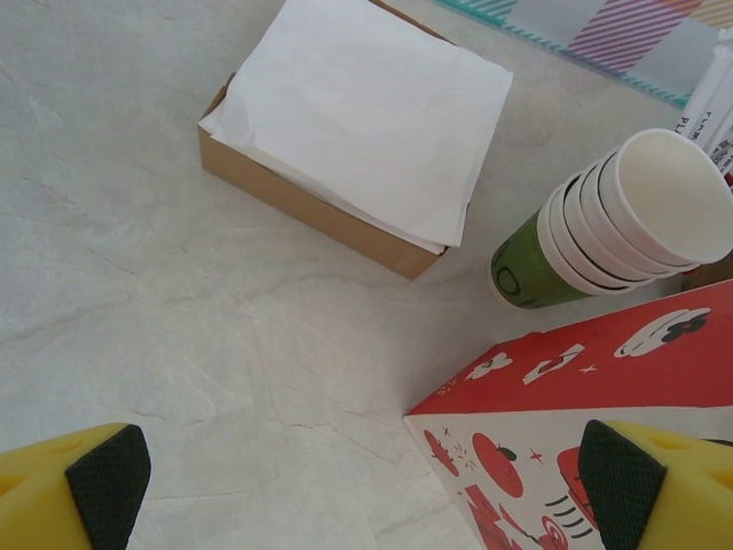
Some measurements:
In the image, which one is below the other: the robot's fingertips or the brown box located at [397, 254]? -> The robot's fingertips appear below the brown box located at [397, 254] in the image.
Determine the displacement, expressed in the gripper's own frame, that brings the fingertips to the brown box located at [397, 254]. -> Move the gripper 1.2 in right, 2.8 in down and 10.5 in forward.
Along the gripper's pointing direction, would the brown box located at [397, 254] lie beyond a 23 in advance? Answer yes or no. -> no
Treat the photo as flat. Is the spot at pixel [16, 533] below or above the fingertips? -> The spot at pixel [16, 533] appears below the fingertips in the photo.
